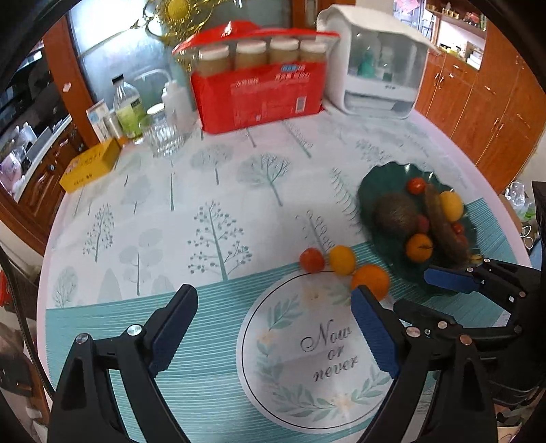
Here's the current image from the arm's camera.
Which one's further back, the spot at pixel <389, 250> or the spot at pixel <232, 373>?
the spot at pixel <389, 250>
Compute the depth of the spot at pixel <163, 286> in camera coordinates.
approximately 0.240 meters
Tell me how far it is between the spot at pixel <389, 250> and the spot at pixel <169, 390>.
approximately 0.321 meters
